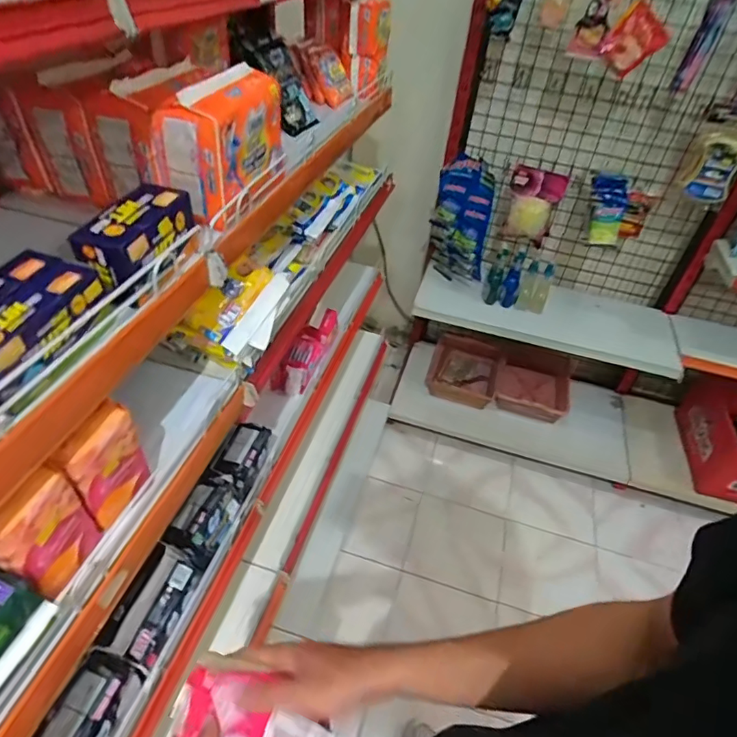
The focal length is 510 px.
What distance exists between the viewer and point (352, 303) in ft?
4.833

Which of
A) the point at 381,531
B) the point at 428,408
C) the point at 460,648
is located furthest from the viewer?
the point at 428,408

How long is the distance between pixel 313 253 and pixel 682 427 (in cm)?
165.0

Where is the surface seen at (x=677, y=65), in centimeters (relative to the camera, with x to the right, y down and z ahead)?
(74.8, -73.3, 122.5)

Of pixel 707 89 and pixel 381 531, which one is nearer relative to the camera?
pixel 707 89

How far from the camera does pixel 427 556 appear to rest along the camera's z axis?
5.180 feet

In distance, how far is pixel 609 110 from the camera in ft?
4.556

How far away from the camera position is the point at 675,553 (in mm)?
1570

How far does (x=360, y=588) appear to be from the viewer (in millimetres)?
1487

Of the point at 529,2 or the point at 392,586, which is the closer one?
the point at 529,2

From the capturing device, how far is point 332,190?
101.8 cm

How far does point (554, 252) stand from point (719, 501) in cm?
96.4

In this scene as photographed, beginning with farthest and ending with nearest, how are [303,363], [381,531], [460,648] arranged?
[381,531]
[303,363]
[460,648]

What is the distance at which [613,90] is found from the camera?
1311 mm

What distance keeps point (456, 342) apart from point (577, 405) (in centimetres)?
51.0

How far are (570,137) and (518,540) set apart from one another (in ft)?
4.074

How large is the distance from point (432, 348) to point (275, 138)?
1441 millimetres

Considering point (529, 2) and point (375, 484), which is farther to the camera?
point (375, 484)

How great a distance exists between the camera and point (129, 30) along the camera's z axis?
0.454m

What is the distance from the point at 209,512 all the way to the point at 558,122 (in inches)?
54.52

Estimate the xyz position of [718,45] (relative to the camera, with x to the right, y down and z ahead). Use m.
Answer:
(0.807, -0.745, 1.169)

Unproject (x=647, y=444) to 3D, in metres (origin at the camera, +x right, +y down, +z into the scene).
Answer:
(0.999, 0.271, 1.814)

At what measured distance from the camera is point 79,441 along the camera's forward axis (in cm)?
49.4
